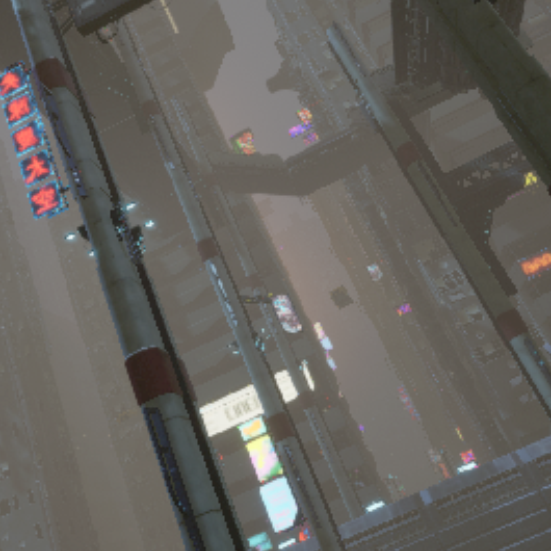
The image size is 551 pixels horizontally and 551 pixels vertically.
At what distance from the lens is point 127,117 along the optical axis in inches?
1662

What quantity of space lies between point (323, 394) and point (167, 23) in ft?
145

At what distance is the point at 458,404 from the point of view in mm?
70192

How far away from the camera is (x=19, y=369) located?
64.9 meters

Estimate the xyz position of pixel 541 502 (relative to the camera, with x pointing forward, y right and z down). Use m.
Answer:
(38.48, 14.08, 11.95)

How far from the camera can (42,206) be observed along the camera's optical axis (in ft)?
56.3

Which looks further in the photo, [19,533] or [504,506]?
[19,533]

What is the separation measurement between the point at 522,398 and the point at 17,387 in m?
43.6

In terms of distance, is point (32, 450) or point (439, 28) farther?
point (32, 450)

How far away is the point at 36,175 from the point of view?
17.5 metres

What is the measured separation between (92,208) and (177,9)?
63.2 meters

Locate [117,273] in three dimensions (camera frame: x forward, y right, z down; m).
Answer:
(15.55, -3.80, -0.11)

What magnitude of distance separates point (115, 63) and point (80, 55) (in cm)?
314

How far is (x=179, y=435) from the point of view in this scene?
14.3m

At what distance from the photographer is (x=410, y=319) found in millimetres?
76231

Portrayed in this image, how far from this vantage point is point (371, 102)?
33040 millimetres

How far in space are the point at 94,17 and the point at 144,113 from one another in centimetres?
1570

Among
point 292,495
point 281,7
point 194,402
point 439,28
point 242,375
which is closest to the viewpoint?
point 194,402

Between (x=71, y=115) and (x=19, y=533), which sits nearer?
(x=71, y=115)

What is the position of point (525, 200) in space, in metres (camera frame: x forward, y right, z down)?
(53.13, 19.03, -6.10)

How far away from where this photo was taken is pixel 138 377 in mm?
14715

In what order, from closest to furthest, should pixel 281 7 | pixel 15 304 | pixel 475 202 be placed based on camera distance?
pixel 475 202 → pixel 281 7 → pixel 15 304

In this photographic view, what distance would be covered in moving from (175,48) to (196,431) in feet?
190
